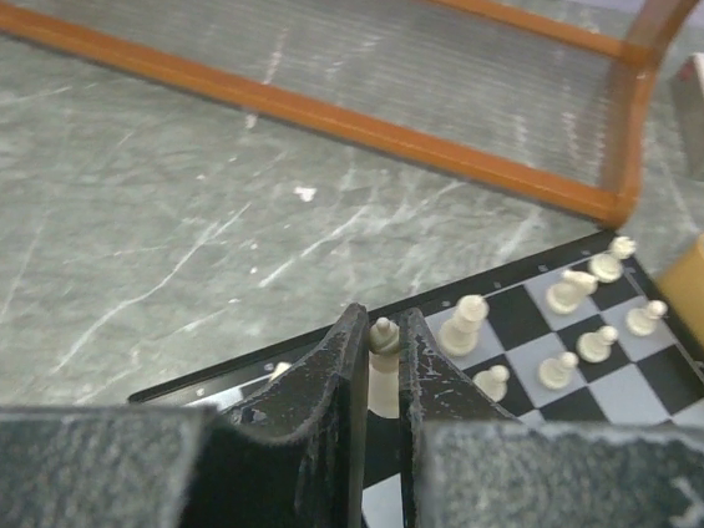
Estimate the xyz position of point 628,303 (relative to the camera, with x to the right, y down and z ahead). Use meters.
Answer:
(0.156, 0.022, 0.288)

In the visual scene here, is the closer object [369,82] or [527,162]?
[527,162]

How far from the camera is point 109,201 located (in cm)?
32.3

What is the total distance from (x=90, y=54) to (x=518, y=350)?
0.323 m

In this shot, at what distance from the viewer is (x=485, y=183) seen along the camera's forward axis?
13.74 inches

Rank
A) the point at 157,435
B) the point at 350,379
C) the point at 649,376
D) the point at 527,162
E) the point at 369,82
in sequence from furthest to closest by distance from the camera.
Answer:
the point at 369,82 > the point at 527,162 > the point at 649,376 > the point at 350,379 > the point at 157,435

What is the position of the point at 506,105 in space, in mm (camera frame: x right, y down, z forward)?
(116, -119, 389)

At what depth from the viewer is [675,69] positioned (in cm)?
43.4

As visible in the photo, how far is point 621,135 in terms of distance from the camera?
343mm

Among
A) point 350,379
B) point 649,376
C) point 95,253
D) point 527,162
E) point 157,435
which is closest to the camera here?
point 157,435

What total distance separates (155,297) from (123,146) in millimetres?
110

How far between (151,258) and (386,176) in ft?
0.485

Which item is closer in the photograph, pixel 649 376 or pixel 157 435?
pixel 157 435

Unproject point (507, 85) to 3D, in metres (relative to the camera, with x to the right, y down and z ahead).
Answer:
(0.120, -0.138, 0.401)

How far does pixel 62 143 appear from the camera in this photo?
0.343 meters

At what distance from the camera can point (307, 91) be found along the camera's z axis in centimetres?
38.2

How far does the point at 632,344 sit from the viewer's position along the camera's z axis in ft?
0.901

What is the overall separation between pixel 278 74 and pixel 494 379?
266mm

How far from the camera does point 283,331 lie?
28.6 cm

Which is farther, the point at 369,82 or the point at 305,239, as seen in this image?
the point at 369,82

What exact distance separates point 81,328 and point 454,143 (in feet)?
0.762

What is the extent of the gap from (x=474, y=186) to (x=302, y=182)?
11.1 cm

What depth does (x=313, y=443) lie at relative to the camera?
6.7 centimetres
